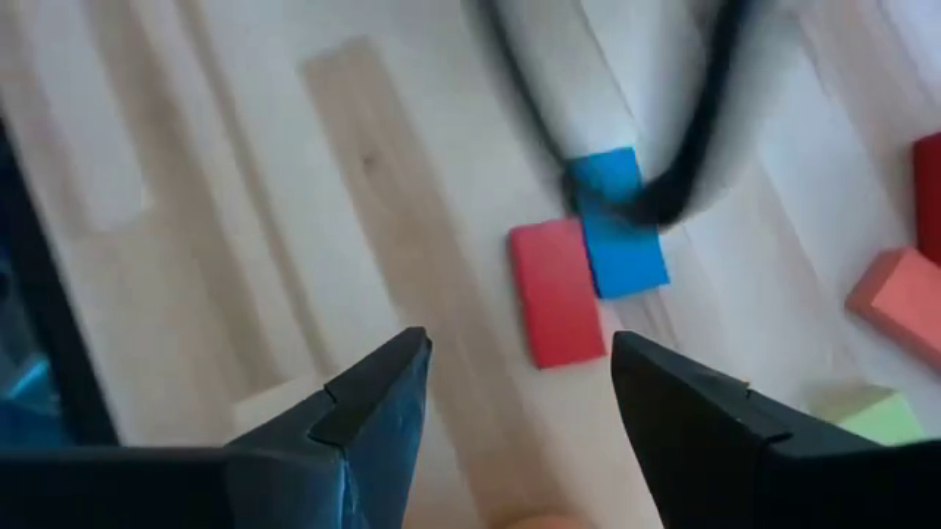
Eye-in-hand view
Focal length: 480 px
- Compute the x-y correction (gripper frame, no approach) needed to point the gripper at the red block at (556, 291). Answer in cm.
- Right 2.3 cm / down 2.5 cm.
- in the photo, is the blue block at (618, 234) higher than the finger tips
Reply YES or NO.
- YES.
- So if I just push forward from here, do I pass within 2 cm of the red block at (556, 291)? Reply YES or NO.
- NO.
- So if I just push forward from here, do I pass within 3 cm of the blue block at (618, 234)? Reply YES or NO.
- NO.
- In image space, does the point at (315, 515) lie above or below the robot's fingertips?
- Below.
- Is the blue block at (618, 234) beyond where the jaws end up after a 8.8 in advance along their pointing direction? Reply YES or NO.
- NO.
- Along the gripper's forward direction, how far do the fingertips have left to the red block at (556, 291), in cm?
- Approx. 9.2 cm.
